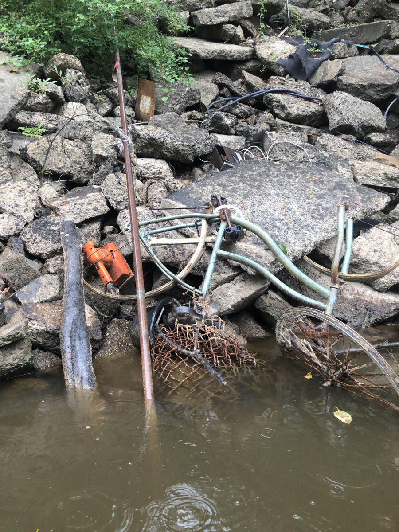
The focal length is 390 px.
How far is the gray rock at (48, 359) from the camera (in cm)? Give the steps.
Edge pixels: (32, 361), (61, 361)
Actual size ≈ 26.3 cm
Size in pixels = 61 - 32 = 29 px
Distance = focal length × actual size / size in pixels = 390 × 26.3 / 29 = 353.7 cm
